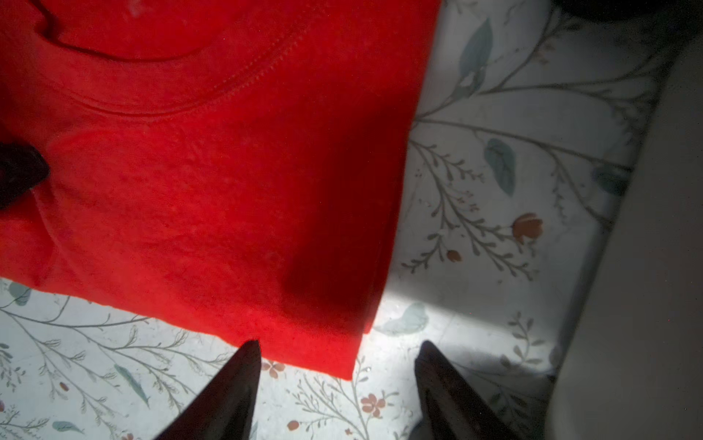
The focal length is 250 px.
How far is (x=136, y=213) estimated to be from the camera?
4.47 inches

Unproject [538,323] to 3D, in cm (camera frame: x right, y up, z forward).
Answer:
(8.7, -4.4, 10.8)

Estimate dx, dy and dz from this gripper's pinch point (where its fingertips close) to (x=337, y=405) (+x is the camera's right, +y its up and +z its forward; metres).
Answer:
(0.000, -0.047, 0.040)

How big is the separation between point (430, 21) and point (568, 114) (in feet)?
0.204

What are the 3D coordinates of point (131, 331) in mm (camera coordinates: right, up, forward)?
(-131, -70, 156)

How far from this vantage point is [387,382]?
12.6 centimetres

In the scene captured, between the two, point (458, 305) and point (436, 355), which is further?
point (458, 305)

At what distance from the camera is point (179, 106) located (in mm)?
101

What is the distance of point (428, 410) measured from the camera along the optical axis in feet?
0.283

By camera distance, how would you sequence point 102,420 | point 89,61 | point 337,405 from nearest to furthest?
point 89,61
point 337,405
point 102,420

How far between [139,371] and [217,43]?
18.9 cm

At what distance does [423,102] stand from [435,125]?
0.034 ft

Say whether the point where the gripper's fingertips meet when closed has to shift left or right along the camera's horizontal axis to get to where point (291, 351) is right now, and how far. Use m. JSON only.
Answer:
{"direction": "left", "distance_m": 0.023}

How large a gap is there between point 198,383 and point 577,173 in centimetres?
22.0

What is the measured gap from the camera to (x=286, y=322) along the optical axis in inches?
4.67

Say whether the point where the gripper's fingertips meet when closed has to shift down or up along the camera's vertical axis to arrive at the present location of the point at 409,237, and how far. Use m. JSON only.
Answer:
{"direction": "up", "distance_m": 0.041}

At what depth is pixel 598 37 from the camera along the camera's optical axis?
89 mm

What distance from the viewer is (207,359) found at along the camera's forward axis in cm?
14.8

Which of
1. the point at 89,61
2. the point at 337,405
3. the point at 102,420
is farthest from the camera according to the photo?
the point at 102,420

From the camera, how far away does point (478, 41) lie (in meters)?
0.096

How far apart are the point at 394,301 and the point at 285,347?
0.190 ft

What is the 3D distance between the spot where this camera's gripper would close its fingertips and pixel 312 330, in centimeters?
2.6

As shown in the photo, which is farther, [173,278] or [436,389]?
[173,278]

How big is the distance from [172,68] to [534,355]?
191 mm

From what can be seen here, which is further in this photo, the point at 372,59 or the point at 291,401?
the point at 291,401

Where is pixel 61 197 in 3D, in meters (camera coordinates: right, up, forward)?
(-0.132, 0.008, 0.117)

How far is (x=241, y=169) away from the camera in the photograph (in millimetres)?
105
